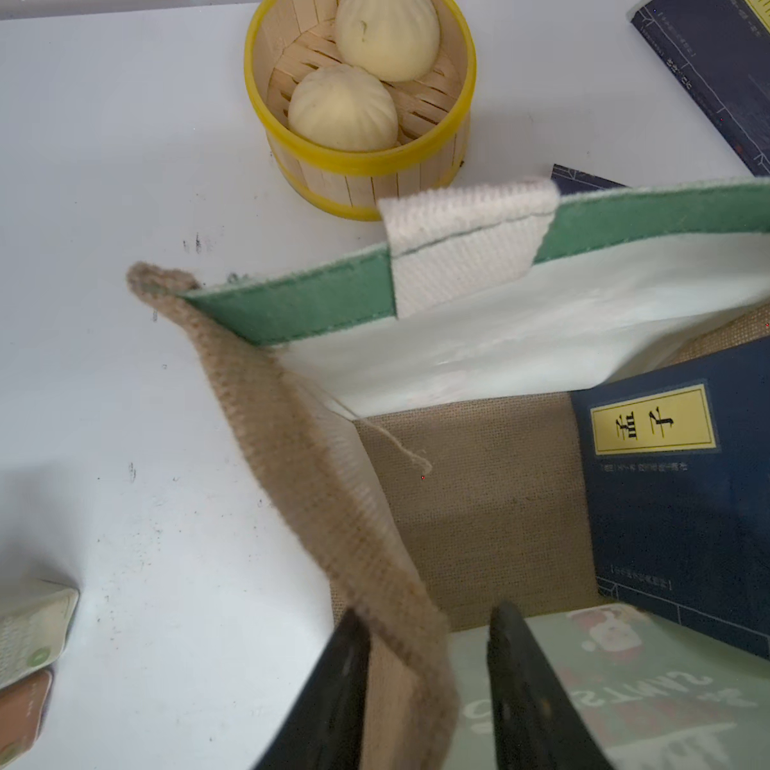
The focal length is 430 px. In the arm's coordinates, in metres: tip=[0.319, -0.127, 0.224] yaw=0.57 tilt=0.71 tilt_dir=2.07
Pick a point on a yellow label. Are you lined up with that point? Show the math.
Yellow label: at (667, 421)
Spot straight below the gripper: (427, 621)
Gap right in the image ≈ 0.141 m
Gap up in the image ≈ 0.061 m
Image right, in the arm's axes = (cos(yaw), sin(yaw)) = (cos(0.57), sin(0.57)) = (0.842, 0.540)
Image up, in the arm's axes = (-sin(yaw), cos(yaw)) = (-0.540, 0.842)
Move = gap right × image right + gap up × image up = 0.141 × (0.842, 0.540) + 0.061 × (-0.540, 0.842) = (0.086, 0.128) m
Goal = tip + move = (0.319, -0.127) + (0.086, 0.128) = (0.405, 0.001) m
Distance to move = √(0.086² + 0.128²) = 0.154 m
Lined up (within 0.02 m)? 0.154 ≥ 0.02, so no
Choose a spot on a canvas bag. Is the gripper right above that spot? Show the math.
Canvas bag: at (461, 538)
Spot straight below the gripper: (427, 621)
Gap right in the image ≈ 0.036 m
Gap up in the image ≈ -0.004 m
Image right, in the arm's axes = (cos(yaw), sin(yaw)) = (cos(0.57), sin(0.57)) = (0.842, 0.540)
Image up, in the arm's axes = (-sin(yaw), cos(yaw)) = (-0.540, 0.842)
Move = gap right × image right + gap up × image up = 0.036 × (0.842, 0.540) + (-0.004) × (-0.540, 0.842) = (0.032, 0.016) m
Goal = tip + move = (0.319, -0.127) + (0.032, 0.016) = (0.351, -0.111) m
Distance to move = √(0.032² + 0.016²) = 0.036 m
Lined up (within 0.02 m)? 0.036 ≥ 0.02, so no
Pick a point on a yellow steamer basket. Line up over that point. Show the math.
Yellow steamer basket: at (337, 180)
Spot straight below the gripper: (427, 621)
Gap right in the image ≈ -0.053 m
Gap up in the image ≈ 0.225 m
Image right, in the arm's axes = (cos(yaw), sin(yaw)) = (cos(0.57), sin(0.57)) = (0.842, 0.540)
Image up, in the arm's axes = (-sin(yaw), cos(yaw)) = (-0.540, 0.842)
Move = gap right × image right + gap up × image up = -0.053 × (0.842, 0.540) + 0.225 × (-0.540, 0.842) = (-0.166, 0.161) m
Goal = tip + move = (0.319, -0.127) + (-0.166, 0.161) = (0.153, 0.034) m
Distance to move = √((-0.166)² + 0.161²) = 0.231 m
Already lined up (within 0.02 m)? 0.231 ≥ 0.02, so no
